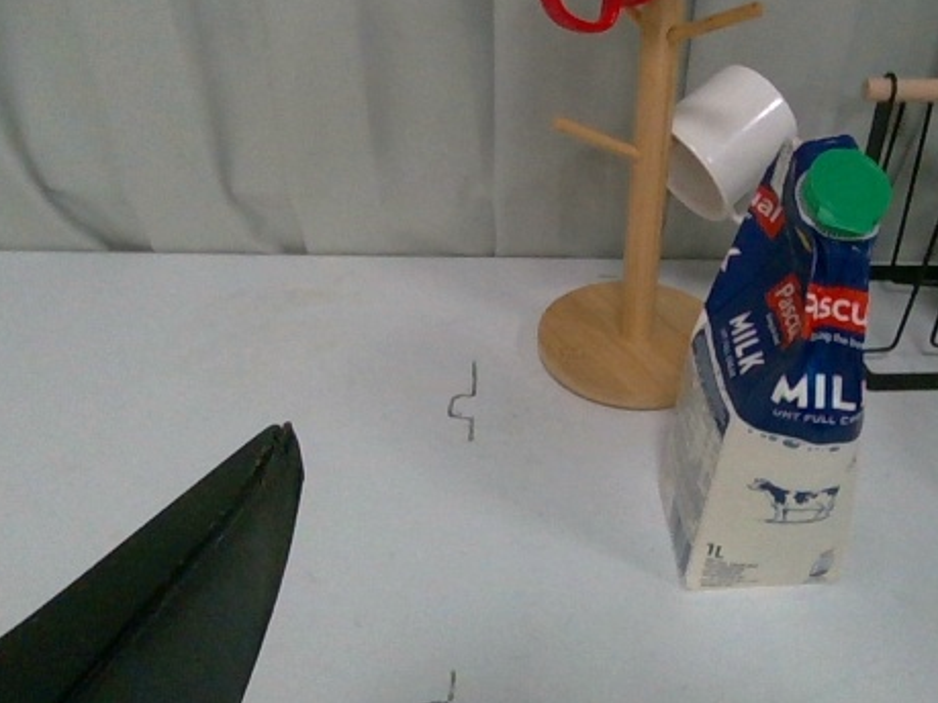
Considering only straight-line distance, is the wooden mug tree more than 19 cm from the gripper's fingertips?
Yes
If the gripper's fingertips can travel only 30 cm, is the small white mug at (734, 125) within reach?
No
